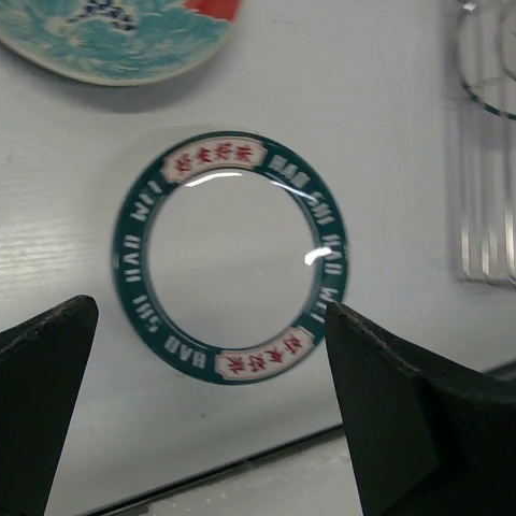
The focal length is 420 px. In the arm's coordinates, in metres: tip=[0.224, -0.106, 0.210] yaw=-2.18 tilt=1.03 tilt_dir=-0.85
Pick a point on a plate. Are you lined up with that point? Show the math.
Plate: pixel (97, 42)
Going straight down, the gripper lands at: (132, 306)
Offset right in the image ≈ -0.033 m
Offset up in the image ≈ 0.184 m
Image right, in the arm's axes = (cos(yaw), sin(yaw)) = (cos(-2.18), sin(-2.18)) = (-0.572, -0.820)
Image up, in the arm's axes = (-sin(yaw), cos(yaw)) = (0.820, -0.572)
Move = offset right × image right + offset up × image up = -0.033 × (-0.572, -0.820) + 0.184 × (0.820, -0.572) = (0.170, -0.078) m
Goal = tip + move = (0.224, -0.106) + (0.170, -0.078) = (0.394, -0.184) m
Distance to move = √(0.170² + (-0.078)²) = 0.187 m
Lined up (within 0.02 m)? 0.187 ≥ 0.02, so no
